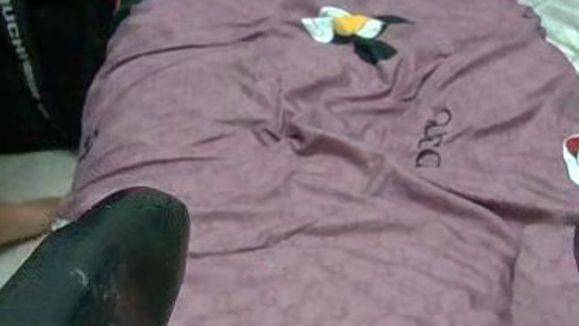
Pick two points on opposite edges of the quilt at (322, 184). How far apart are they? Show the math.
Real size ≈ 44.1 cm
Edges: (73, 184), (573, 184)
Size in pixels = 573 − 73 = 500 px
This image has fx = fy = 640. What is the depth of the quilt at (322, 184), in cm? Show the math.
Distance from the camera = focal length × real size ÷ size in pixels = 640 × 44.1 ÷ 500 = 56.4 cm
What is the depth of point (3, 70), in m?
1.01
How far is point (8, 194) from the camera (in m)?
1.06
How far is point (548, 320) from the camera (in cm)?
38.2
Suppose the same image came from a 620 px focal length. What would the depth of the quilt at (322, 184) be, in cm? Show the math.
Distance from the camera = focal length × real size ÷ size in pixels = 620 × 44.1 ÷ 500 = 54.7 cm
